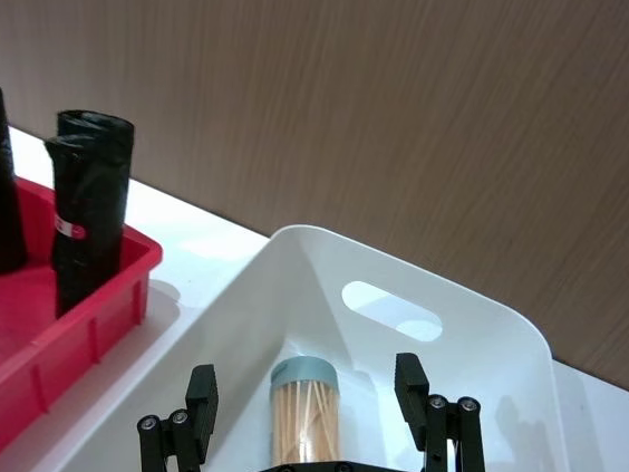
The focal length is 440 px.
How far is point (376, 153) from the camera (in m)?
0.416
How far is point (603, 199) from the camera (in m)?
0.361
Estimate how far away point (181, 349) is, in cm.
22.2
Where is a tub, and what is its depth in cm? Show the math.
Position in the image: (300, 418)
Edges: (271, 411), (338, 410)
Size in pixels = √((338 − 271)² + (411 − 410)²) = 67 px
True size ≈ 4.5 cm
Distance from the camera = focal length × true size ÷ size in pixels = 440 × 4.5 ÷ 67 = 29.6 cm
